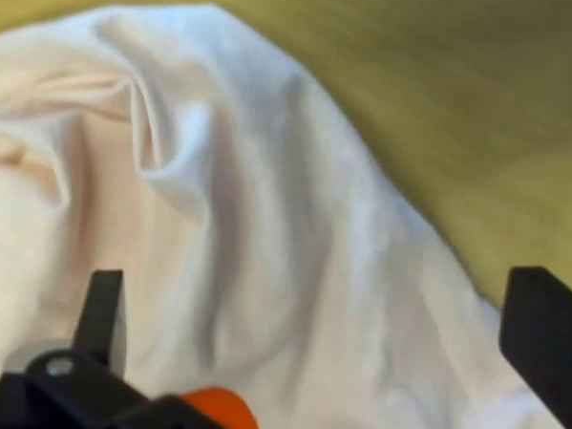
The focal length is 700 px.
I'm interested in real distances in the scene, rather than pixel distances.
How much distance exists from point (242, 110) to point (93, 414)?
0.143 metres

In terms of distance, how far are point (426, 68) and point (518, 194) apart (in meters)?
0.051

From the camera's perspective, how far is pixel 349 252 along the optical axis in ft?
0.790

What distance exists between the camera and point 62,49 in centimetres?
23.1

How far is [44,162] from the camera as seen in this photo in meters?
0.240

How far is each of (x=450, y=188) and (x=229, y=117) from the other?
0.251 ft

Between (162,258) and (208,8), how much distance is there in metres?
0.088

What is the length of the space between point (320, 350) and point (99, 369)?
15.3 cm

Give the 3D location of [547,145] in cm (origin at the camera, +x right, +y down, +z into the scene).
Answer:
(8.1, -2.2, 23.3)

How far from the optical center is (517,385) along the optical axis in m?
0.252

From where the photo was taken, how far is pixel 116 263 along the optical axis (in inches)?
10.12

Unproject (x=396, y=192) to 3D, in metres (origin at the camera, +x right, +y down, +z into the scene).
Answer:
(0.036, -0.007, 0.239)

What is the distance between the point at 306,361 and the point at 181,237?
65mm

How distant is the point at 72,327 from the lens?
270 millimetres

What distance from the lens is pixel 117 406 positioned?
3.83 inches

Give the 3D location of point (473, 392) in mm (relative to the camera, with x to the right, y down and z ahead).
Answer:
(65, 63, 256)

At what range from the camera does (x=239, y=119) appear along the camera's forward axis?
8.94 inches

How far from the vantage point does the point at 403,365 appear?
25.3 centimetres
